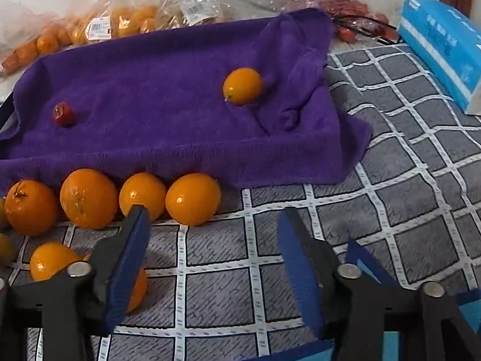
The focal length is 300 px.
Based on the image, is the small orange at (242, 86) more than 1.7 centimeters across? Yes.
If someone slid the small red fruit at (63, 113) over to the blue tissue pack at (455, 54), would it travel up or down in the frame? up
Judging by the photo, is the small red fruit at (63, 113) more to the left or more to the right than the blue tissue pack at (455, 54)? left
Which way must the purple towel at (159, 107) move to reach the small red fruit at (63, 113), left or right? left
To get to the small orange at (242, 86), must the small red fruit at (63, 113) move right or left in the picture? right
